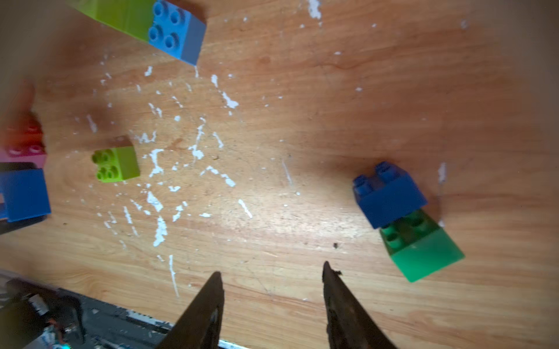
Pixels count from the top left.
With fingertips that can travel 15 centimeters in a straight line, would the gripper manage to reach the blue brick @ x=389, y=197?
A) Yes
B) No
A)
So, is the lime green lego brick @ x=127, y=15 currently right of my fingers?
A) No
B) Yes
A)
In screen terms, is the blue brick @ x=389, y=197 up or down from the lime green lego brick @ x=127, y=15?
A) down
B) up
A)
